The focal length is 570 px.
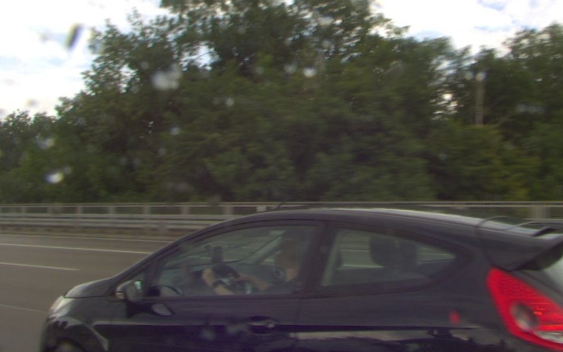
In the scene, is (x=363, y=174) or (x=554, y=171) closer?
(x=363, y=174)

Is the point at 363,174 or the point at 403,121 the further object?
the point at 403,121

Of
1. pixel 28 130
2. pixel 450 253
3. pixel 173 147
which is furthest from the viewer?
pixel 28 130

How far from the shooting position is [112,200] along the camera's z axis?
31.9m

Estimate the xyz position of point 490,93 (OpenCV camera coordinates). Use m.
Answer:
(13.12, -4.93, 35.39)

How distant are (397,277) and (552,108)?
39.5m

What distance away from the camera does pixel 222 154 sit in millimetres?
28911

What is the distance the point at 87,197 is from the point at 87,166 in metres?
1.64

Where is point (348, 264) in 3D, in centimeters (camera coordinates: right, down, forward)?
(41, 52, 341)

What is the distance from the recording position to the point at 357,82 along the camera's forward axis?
27.7 metres

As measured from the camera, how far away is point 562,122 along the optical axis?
3551cm

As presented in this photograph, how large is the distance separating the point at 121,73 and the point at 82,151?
10250 millimetres

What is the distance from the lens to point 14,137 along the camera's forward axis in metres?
70.1

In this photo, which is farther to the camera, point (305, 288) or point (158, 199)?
point (158, 199)

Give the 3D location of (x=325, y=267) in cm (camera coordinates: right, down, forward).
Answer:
(22, 44, 283)

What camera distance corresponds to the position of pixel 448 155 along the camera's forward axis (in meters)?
26.0

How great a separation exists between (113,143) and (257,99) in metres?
23.7

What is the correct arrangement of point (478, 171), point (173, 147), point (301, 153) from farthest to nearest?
point (173, 147) > point (301, 153) > point (478, 171)

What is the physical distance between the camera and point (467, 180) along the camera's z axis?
86.0 ft

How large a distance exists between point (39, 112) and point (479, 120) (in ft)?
93.4

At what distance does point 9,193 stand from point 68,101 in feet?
27.1

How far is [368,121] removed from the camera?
89.3 feet

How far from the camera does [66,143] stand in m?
34.0
